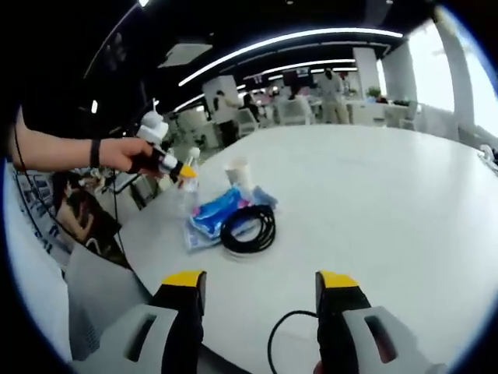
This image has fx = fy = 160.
### Does the paper cup located at <237, 171> measure wider than 30 mm across?
Yes.

